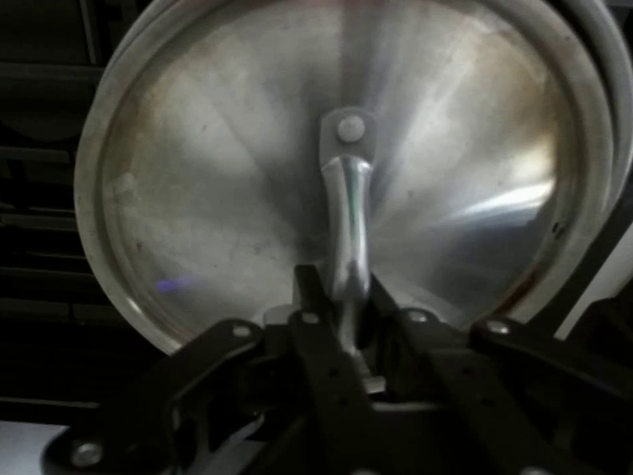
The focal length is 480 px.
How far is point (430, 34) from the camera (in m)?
0.15
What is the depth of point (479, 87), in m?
0.15
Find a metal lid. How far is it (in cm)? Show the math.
Location: (471, 73)
Opposite edges: (75, 175), (610, 175)
Size in the image = 610 - 75 = 535 px
Actual size: about 18.4 cm
Depth = focal length * actual size / size in the image = 480 * 18.4 / 535 = 16.5 cm
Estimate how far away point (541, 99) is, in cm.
15.5
